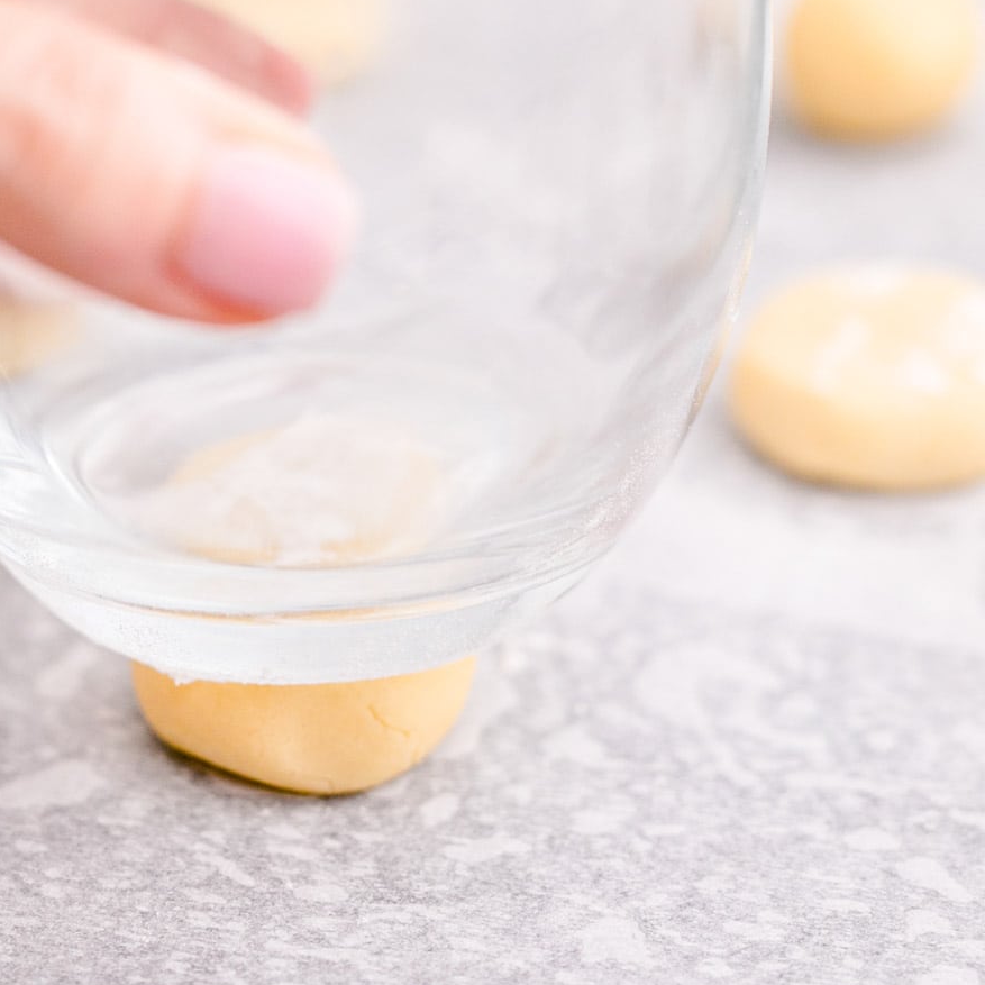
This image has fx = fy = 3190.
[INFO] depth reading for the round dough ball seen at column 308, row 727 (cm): 37.8
